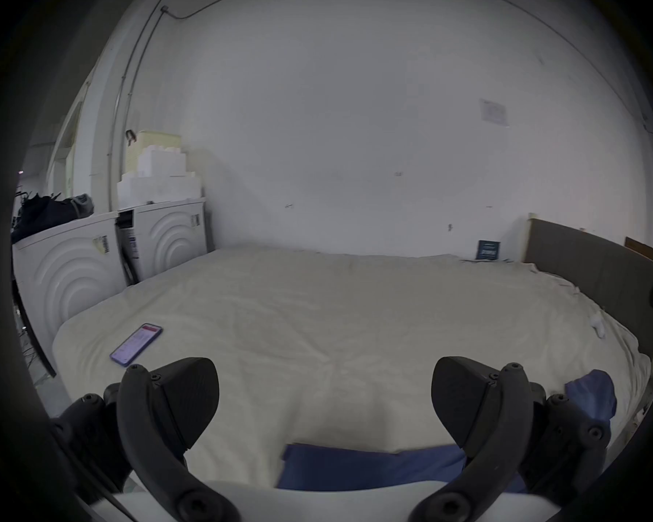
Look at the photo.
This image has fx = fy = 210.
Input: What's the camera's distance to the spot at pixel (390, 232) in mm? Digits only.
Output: 1156
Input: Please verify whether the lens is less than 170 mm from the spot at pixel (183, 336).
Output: No.
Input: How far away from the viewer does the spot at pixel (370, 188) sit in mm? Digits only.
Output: 1106
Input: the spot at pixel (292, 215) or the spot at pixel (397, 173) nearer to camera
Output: spot at pixel (397, 173)
